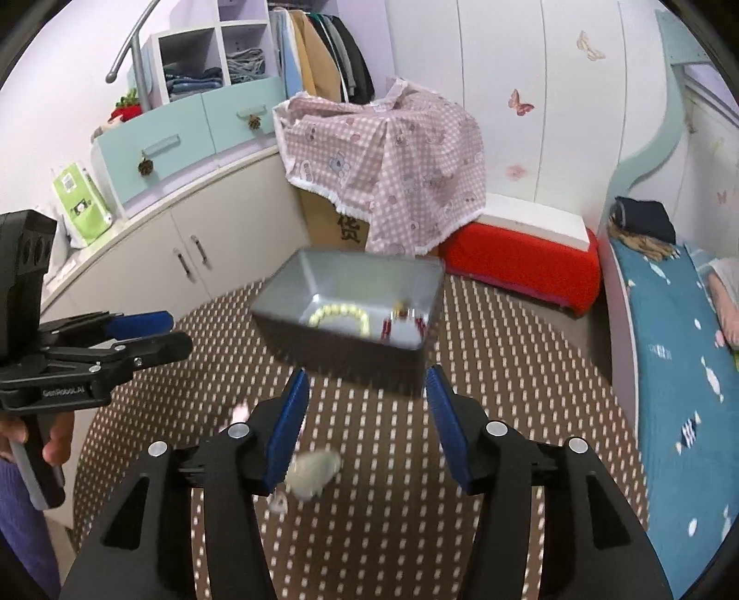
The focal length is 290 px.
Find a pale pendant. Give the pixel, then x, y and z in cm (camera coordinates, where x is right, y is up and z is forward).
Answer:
(311, 473), at (-3.6, -11.4, 17.1)

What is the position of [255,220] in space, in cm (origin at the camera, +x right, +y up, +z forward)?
(-38.1, 30.6, 92.1)

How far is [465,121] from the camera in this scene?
37.49 inches

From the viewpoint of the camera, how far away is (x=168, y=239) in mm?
670

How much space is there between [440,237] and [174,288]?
0.94 m

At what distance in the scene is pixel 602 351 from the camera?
3.060ft

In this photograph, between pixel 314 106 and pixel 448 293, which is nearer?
pixel 448 293

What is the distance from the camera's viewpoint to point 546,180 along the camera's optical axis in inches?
42.72

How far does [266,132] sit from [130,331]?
103.7 cm

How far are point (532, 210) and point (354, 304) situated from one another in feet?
4.03

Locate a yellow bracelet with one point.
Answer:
(342, 316)

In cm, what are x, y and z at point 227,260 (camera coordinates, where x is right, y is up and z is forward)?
(-45.7, 16.0, 87.7)

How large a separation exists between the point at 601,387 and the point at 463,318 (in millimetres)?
157

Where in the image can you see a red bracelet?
(407,323)

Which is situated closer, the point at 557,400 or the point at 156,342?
the point at 156,342

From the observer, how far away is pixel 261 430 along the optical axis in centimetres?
7.9

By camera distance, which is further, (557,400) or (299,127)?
(299,127)

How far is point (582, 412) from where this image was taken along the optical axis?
174 mm

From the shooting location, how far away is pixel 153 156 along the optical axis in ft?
1.95

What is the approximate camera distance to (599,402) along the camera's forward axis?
175mm
